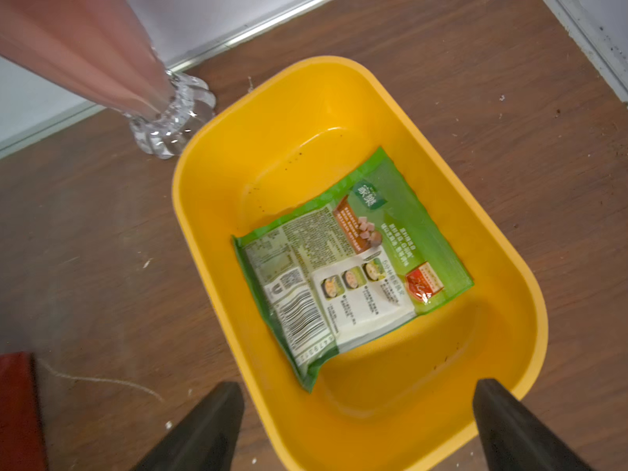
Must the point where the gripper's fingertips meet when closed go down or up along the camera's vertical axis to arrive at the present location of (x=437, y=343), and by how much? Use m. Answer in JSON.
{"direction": "down", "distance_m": 0.027}

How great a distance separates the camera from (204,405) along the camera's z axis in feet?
0.27

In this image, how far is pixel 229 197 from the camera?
26.0 centimetres

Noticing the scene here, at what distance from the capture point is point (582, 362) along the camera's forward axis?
6.53 inches

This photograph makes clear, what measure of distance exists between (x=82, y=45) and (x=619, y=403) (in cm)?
43.1

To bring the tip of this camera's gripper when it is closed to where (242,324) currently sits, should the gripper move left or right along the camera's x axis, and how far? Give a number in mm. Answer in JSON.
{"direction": "left", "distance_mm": 59}

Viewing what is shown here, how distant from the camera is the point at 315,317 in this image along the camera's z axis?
8.17 inches

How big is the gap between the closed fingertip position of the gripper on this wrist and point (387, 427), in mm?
116

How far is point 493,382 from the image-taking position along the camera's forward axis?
0.08 meters

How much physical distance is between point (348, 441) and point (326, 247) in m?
0.13

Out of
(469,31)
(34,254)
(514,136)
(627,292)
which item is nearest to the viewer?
(627,292)

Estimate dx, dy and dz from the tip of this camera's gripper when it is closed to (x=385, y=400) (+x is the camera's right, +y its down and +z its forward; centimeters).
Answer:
(4.1, 6.5, 9.8)

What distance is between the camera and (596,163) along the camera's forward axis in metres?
0.20

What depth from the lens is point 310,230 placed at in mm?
235

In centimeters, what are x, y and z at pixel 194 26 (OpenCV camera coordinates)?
(-13.1, -21.7, 31.4)

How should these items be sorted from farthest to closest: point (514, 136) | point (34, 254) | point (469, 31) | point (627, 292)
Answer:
point (34, 254)
point (469, 31)
point (514, 136)
point (627, 292)

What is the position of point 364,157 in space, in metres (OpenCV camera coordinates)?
(0.049, -0.070, 0.248)

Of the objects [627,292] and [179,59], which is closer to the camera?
[627,292]

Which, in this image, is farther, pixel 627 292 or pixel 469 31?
pixel 469 31

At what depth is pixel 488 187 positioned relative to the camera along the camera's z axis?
21.4 cm

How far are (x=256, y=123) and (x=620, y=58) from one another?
352 millimetres

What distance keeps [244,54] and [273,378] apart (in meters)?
0.33

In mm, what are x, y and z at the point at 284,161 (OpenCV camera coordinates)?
(-28, -69, 270)

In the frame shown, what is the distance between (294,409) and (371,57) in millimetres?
316

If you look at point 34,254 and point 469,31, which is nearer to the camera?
point 469,31

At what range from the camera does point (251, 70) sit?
1.051ft

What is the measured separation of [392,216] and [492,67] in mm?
179
